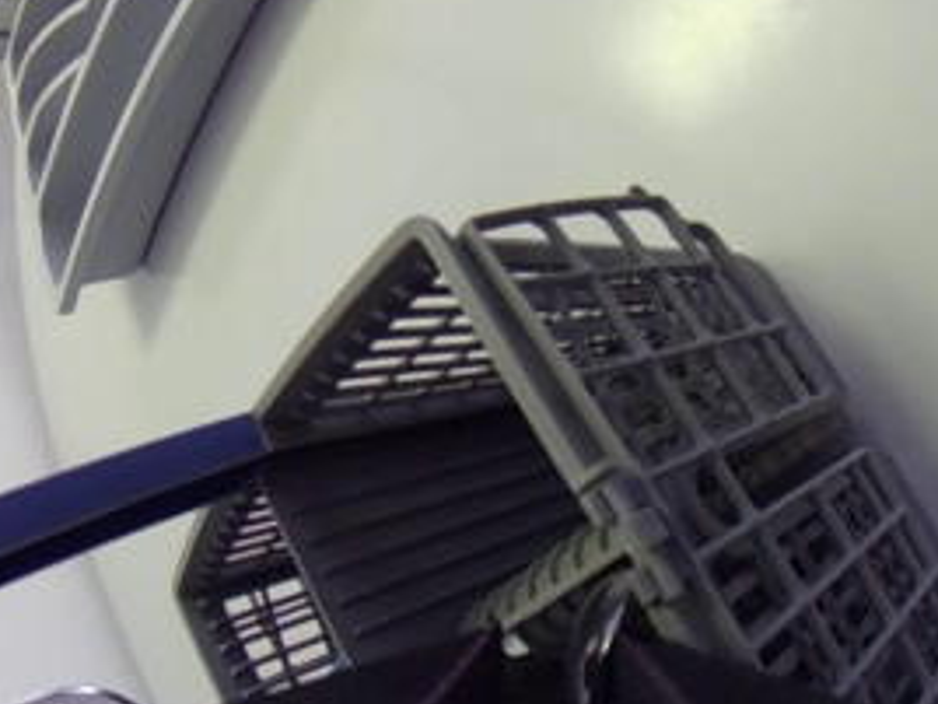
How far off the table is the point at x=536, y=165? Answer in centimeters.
0.0cm.
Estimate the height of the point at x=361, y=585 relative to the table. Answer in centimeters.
10.9cm.
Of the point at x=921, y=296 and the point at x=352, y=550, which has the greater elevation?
The point at x=352, y=550.
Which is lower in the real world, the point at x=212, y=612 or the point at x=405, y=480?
The point at x=405, y=480.
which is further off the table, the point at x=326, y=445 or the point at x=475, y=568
The point at x=326, y=445.
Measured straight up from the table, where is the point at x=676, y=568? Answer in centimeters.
11.3cm.
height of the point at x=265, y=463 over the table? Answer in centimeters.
11.9cm.
